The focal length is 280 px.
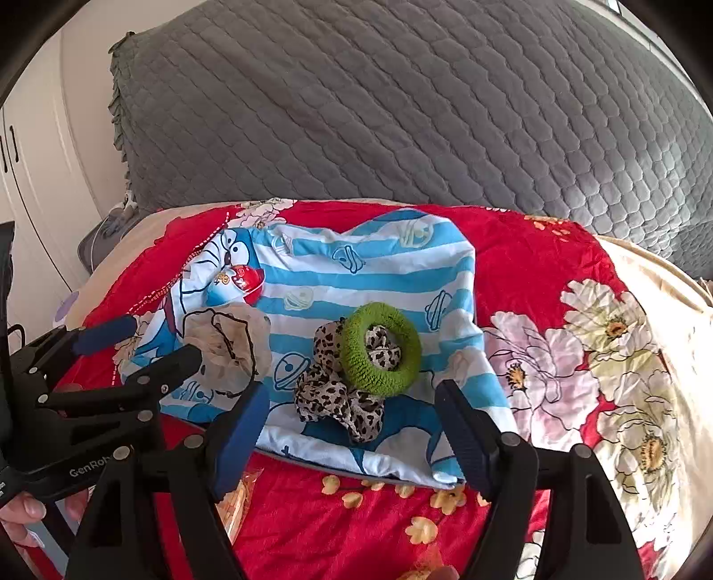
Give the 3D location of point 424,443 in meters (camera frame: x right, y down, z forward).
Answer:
(0.045, 0.084, 0.158)

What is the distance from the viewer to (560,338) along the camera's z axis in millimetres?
211

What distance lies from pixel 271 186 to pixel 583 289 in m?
0.561

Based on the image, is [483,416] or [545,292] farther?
[545,292]

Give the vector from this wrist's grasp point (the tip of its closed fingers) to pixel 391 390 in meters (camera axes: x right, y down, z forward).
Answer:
(0.023, 0.015, 0.046)

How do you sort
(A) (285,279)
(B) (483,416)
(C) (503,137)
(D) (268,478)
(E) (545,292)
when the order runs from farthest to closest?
(C) (503,137)
(A) (285,279)
(E) (545,292)
(D) (268,478)
(B) (483,416)

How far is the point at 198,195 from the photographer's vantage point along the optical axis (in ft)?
1.737

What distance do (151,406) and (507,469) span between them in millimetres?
137

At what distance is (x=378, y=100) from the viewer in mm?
366

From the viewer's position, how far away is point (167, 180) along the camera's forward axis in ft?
1.665

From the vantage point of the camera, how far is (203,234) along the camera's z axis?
39.4 centimetres

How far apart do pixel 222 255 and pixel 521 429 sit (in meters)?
0.364

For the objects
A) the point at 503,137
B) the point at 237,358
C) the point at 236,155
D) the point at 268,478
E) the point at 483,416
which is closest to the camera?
the point at 483,416

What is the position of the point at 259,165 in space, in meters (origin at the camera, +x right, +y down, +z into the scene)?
(-0.192, -0.297, 0.475)

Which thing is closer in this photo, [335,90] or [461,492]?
[461,492]

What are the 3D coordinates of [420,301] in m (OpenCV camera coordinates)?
(0.065, -0.010, 0.262)

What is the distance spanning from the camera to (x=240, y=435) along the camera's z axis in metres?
0.082

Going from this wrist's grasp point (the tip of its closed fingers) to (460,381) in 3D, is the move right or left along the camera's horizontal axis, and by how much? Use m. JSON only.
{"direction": "right", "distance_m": 0.065}

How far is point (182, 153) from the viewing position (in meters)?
0.462

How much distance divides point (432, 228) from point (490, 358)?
0.437ft

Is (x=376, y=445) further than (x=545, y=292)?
No

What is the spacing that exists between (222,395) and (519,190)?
1.808 ft

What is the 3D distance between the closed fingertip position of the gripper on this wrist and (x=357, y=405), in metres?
0.057

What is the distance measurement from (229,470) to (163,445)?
42mm

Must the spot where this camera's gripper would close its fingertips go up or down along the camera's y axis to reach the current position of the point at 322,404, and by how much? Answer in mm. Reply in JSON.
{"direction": "down", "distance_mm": 24}

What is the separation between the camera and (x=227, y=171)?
488mm

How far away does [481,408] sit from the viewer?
137mm
